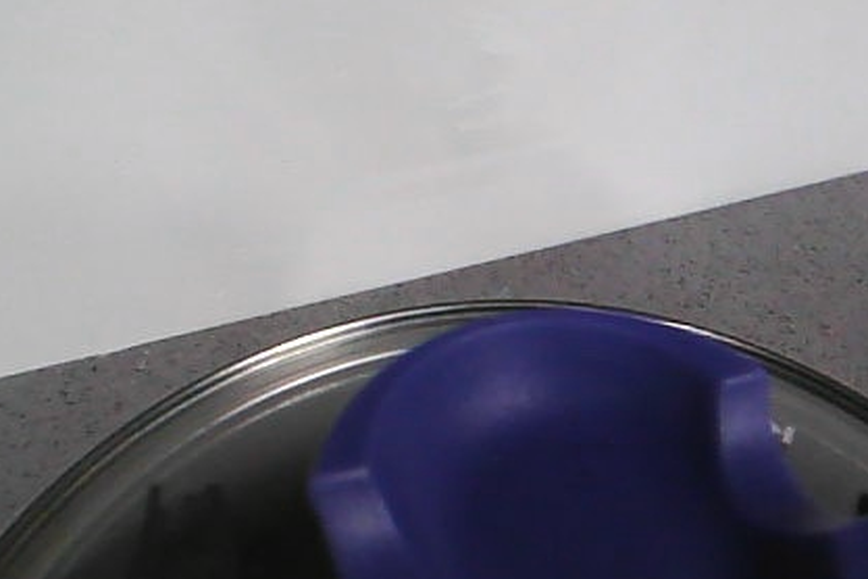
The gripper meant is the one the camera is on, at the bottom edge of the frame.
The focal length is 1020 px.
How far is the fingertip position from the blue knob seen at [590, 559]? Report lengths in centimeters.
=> About 0.7 centimeters.
